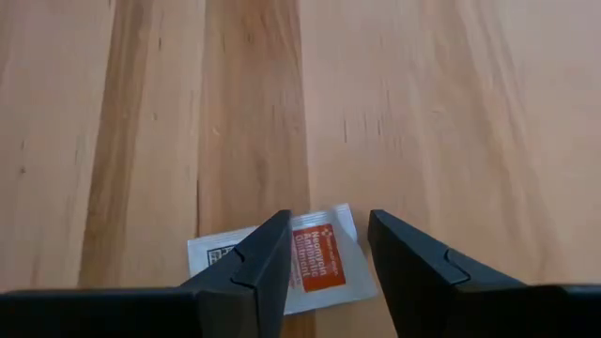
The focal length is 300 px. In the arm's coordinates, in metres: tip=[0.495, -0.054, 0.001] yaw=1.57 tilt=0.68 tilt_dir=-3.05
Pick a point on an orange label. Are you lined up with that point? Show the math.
Orange label: pixel (317, 258)
Spot straight below the gripper: (335, 221)
Error right in the picture ≈ -0.007 m
Error up in the picture ≈ -0.013 m
Picture right, in the arm's axes = (cos(yaw), sin(yaw)) = (cos(1.57), sin(1.57)) = (0.001, 1.000)
Picture up, in the arm's axes = (-sin(yaw), cos(yaw)) = (-1.000, 0.001)
Move = error right × picture right + error up × picture up = -0.007 × (0.001, 1.000) + (-0.013) × (-1.000, 0.001) = (0.013, -0.007) m
Goal = tip + move = (0.495, -0.054) + (0.013, -0.007) = (0.508, -0.061) m
Length of the move = √(0.013² + (-0.007)²) = 0.015 m
Lined up (within 0.02 m)? 0.015 < 0.02, so yes
